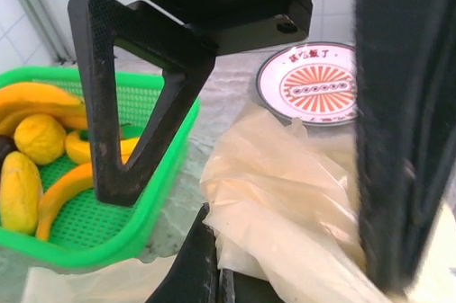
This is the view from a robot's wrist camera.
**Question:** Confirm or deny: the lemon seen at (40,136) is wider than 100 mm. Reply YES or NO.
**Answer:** NO

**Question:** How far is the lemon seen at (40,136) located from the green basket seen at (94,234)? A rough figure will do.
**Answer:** 0.17 m

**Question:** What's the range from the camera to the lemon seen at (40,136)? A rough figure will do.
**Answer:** 0.50 m

